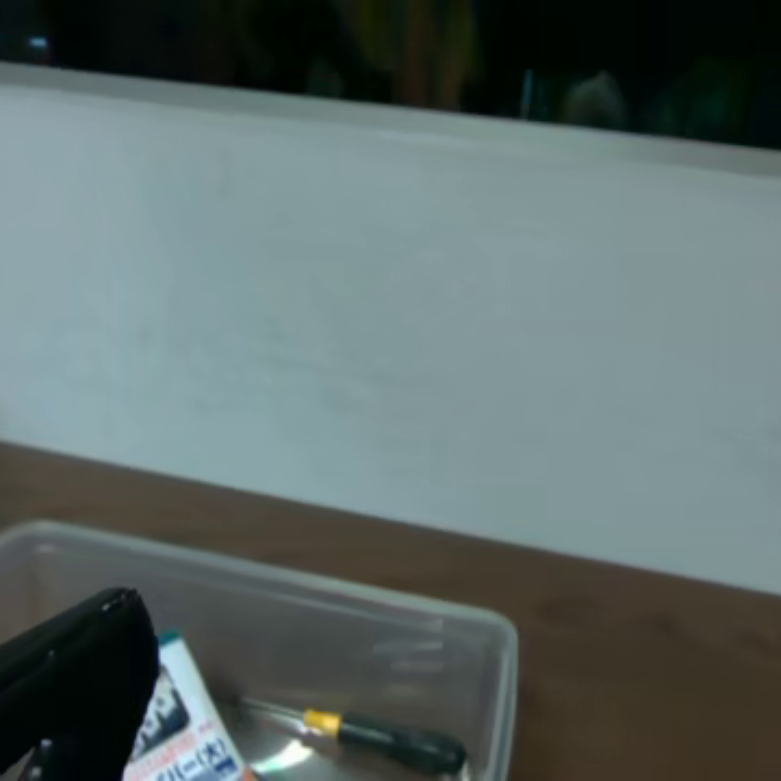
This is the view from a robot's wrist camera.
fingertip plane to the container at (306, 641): 25 cm
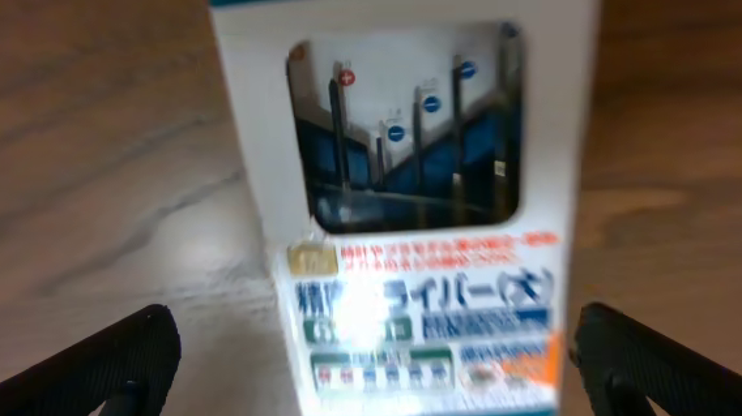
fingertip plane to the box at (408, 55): 3 cm
